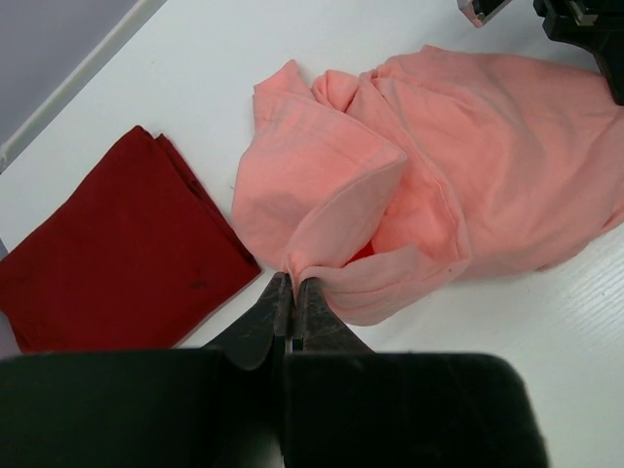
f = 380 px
Given the surface at (493, 64) and the surface at (85, 216), return the one farther from the camera.
(1) the surface at (493, 64) (2) the surface at (85, 216)
2
How do the surface at (399, 155) and the surface at (12, 216) compare, which is closer to the camera?
(1) the surface at (12, 216) (2) the surface at (399, 155)
2
For this image, determine the depth of the surface at (60, 314).
(1) 63 cm (2) 42 cm
2
Estimate the distance between the camera and the surface at (273, 327).
(1) 5 cm (2) 9 cm
2
